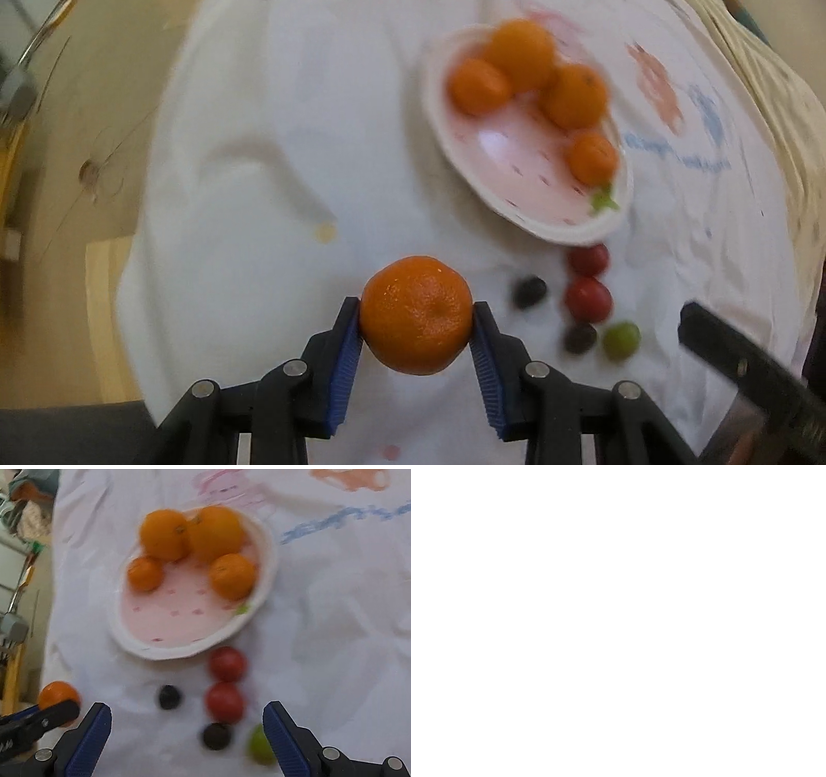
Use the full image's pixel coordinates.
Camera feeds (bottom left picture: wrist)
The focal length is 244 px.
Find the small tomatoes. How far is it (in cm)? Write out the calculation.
Location: (225, 702)
Endpoints: (213, 685), (237, 722)
Size in pixels = sqrt((237 - 213)**2 + (722 - 685)**2) = 44 px
Physical size ~ 3.6 cm
Depth = focal length * physical size / size in pixels = 244 * 3.6 / 44 = 20.0 cm
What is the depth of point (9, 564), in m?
1.979
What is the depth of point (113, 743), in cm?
23.3
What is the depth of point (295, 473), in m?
0.222
